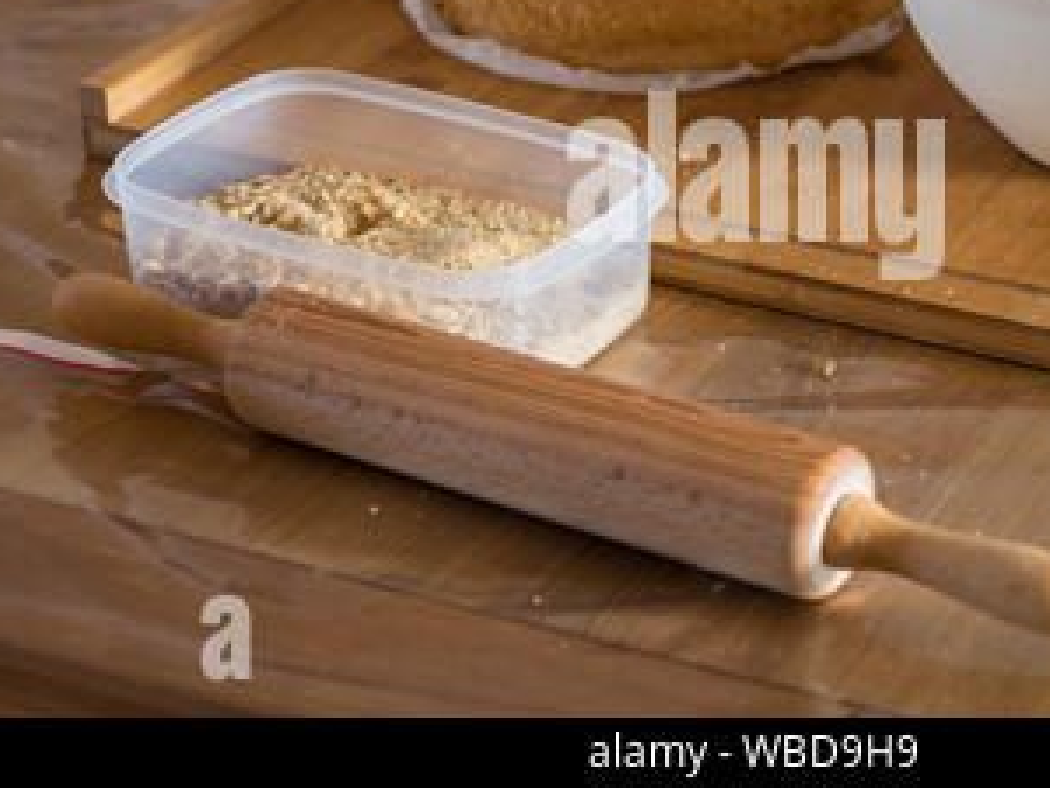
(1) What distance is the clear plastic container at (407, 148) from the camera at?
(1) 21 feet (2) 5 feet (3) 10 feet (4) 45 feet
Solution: 2
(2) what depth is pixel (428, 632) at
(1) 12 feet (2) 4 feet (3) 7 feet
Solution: 2
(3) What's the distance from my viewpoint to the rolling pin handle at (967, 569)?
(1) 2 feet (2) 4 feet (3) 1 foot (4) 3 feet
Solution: 2
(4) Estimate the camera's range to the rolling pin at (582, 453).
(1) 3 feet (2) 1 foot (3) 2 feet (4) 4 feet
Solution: 4
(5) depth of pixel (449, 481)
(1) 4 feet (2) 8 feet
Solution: 1
